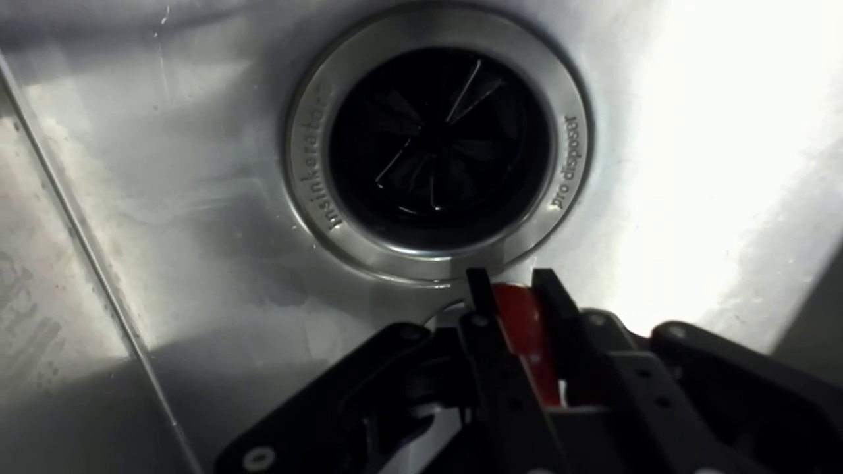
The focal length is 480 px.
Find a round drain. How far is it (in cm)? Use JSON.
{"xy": [437, 140], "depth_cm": 20.2}
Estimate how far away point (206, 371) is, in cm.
24.5
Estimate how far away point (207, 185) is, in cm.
18.5
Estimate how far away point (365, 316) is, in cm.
23.0
